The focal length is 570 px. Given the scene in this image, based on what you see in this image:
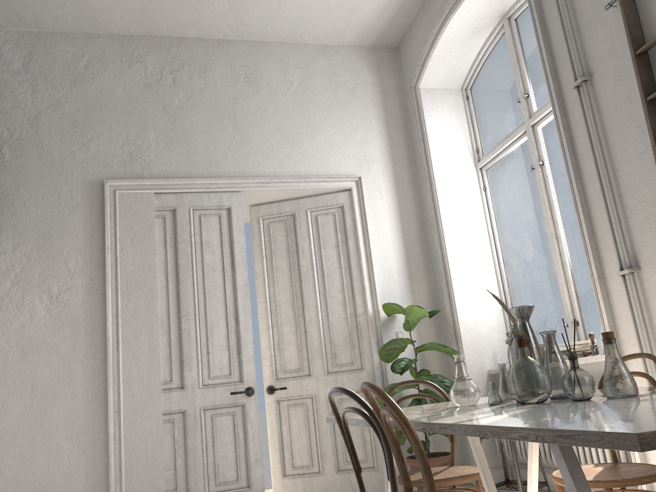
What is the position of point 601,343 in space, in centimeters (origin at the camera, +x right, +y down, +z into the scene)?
(180, 61, 373)

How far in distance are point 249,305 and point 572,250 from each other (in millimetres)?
2714

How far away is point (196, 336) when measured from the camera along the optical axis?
193 inches

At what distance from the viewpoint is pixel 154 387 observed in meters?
4.69

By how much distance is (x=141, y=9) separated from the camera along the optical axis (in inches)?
203

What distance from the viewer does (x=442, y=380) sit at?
471 centimetres

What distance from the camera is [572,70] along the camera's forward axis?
3.43 meters

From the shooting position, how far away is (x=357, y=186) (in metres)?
5.60

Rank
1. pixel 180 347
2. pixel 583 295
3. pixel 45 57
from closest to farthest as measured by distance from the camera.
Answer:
pixel 583 295 → pixel 180 347 → pixel 45 57

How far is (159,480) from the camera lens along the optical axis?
4.52 metres

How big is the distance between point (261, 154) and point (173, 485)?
119 inches

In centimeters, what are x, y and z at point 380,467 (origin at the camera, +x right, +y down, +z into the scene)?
(46, 190, 498)

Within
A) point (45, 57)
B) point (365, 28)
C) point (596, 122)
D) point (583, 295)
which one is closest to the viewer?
point (596, 122)

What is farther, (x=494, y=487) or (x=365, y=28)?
(x=365, y=28)

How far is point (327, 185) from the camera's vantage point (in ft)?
18.2

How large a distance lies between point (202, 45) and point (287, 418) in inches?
146

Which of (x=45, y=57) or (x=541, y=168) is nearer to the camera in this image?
(x=541, y=168)

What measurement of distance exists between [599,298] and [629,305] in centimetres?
27

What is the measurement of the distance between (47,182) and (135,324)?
57.7 inches

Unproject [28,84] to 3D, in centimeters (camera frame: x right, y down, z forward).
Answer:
(-270, -149, 511)

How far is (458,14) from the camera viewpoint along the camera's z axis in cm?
489

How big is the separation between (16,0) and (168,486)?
14.0 feet

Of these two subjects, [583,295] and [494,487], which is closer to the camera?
[494,487]
